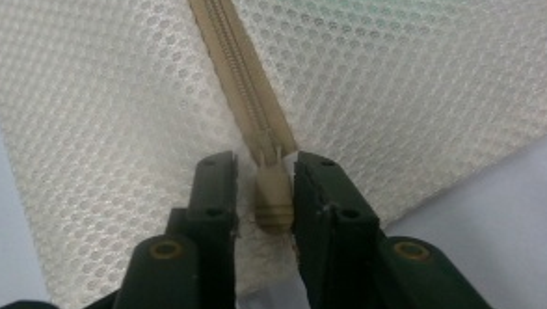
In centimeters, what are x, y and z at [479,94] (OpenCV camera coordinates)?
(6.7, -2.0, 14.2)

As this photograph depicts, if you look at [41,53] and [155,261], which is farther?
[41,53]

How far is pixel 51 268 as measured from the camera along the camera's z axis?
0.11 metres

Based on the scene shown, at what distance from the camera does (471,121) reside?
0.14 meters

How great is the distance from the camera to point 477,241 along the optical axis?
136mm

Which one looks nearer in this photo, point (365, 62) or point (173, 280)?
point (173, 280)

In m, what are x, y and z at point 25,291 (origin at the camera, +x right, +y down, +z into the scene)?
(-0.081, 0.045, 0.121)

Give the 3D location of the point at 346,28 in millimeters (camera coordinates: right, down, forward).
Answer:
(24, -42, 142)

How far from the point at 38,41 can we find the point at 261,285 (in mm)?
118

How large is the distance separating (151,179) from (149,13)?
0.200ft

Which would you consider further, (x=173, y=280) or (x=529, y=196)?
(x=529, y=196)

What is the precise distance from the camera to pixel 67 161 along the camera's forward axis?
0.12 metres

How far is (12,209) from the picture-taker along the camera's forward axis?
5.07 inches

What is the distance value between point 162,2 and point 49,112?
5.5 cm

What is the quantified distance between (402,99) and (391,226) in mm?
44

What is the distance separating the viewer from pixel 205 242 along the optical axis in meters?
0.07

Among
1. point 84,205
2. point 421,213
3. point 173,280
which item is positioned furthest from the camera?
point 421,213

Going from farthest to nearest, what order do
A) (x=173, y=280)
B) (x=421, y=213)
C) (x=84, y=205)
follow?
1. (x=421, y=213)
2. (x=84, y=205)
3. (x=173, y=280)

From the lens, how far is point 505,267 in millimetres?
135

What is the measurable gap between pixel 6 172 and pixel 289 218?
103mm

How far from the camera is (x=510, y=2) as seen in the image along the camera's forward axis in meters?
0.15

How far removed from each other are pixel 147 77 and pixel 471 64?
0.11 metres

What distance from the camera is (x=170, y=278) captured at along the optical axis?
6.1cm
